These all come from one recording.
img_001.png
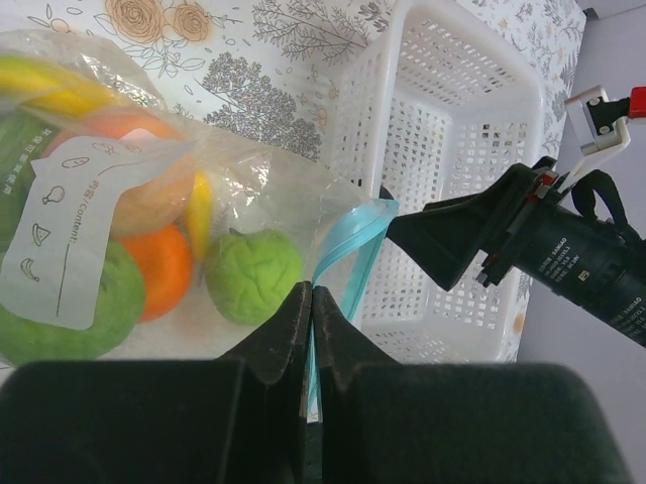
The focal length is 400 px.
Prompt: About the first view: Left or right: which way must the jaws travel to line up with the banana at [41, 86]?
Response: Left.

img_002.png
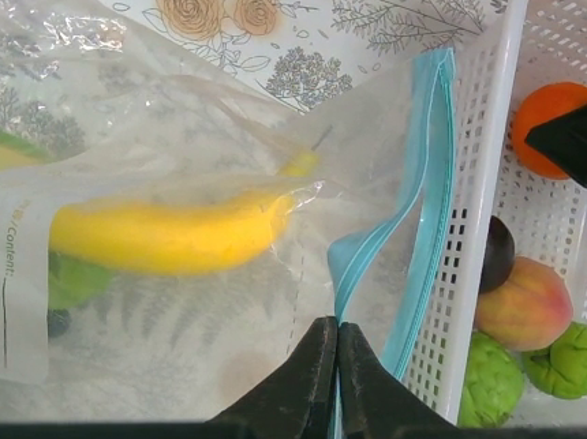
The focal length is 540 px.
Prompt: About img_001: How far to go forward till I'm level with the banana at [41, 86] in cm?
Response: 12.2 cm.

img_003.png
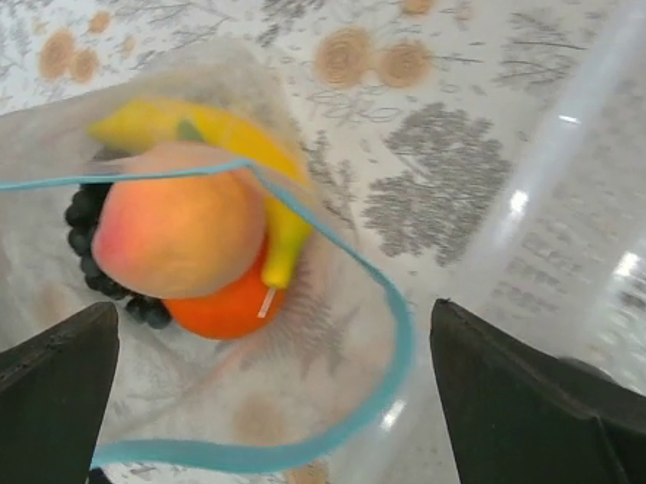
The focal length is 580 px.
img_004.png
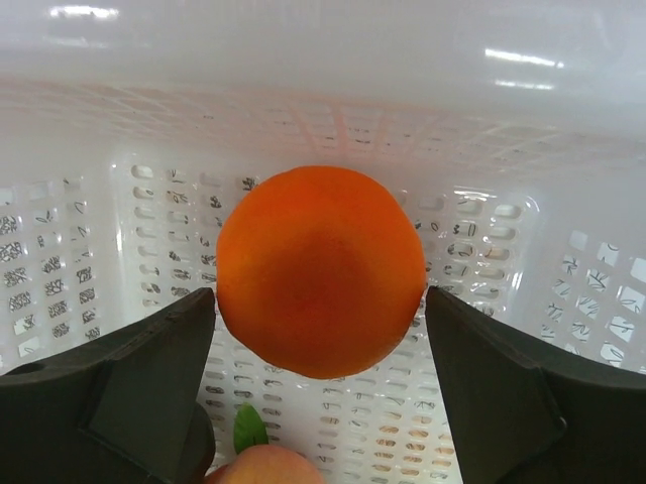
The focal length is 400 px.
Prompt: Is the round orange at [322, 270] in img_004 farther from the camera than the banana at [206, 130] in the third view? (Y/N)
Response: N.

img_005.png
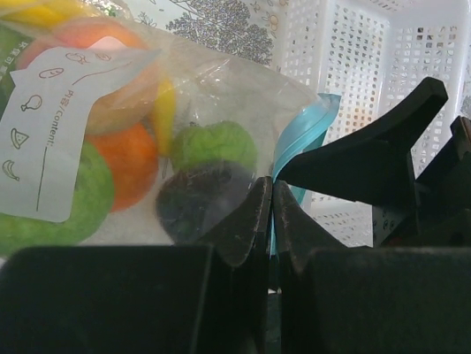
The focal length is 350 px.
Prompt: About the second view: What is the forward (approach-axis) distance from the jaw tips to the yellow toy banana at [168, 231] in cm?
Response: 9.2 cm.

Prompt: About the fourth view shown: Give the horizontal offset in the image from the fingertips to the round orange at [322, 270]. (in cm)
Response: 0.1 cm right.

